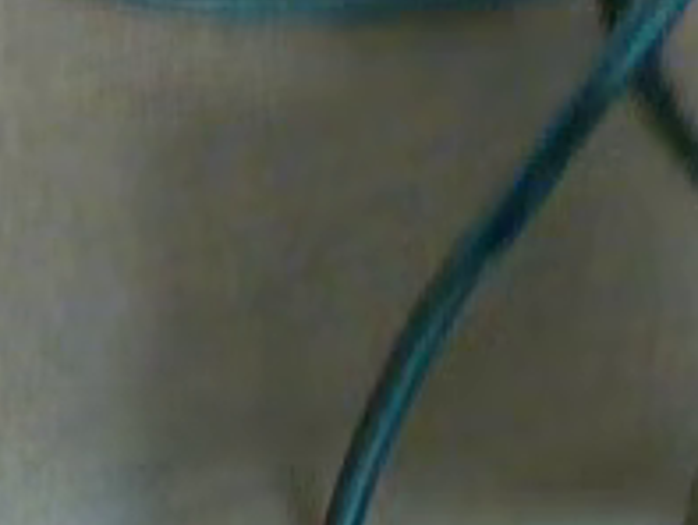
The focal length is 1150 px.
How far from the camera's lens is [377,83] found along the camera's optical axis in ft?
0.54

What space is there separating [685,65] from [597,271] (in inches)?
1.27

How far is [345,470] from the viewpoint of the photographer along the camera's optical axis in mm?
157

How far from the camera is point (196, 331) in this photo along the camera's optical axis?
0.534ft

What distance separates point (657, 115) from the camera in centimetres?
15.8

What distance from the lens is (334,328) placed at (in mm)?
161

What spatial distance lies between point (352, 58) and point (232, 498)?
0.06 metres

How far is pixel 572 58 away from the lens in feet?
0.53

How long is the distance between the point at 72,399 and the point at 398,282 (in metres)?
0.05

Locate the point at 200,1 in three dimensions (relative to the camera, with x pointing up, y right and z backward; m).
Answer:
(0.036, -0.020, -0.167)

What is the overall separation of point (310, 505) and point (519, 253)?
4.5 cm

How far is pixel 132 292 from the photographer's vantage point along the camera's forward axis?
0.540ft

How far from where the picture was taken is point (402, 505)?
0.514ft

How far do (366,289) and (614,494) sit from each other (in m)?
0.04

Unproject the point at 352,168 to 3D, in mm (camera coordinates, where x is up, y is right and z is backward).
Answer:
(13, 1, -163)

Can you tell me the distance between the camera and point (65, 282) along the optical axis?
166mm

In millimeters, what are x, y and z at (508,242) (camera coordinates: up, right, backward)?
(3, 23, -159)

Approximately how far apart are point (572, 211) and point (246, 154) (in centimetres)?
4.6
